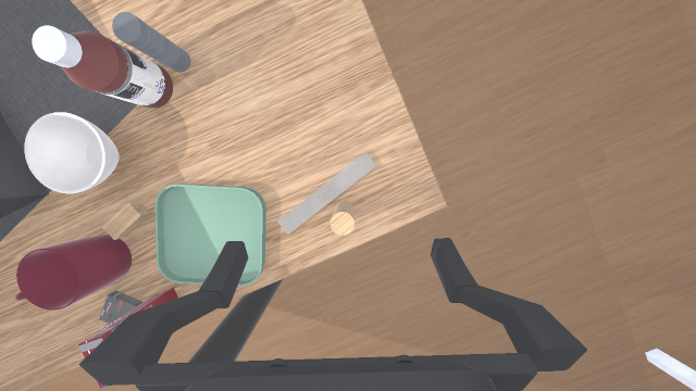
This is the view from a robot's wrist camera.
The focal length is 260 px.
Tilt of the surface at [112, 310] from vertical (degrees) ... 90
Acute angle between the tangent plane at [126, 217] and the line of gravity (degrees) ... 89
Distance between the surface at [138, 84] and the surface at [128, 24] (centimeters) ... 5.8
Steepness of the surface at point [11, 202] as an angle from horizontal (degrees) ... 90
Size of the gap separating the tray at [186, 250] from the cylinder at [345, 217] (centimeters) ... 9.5
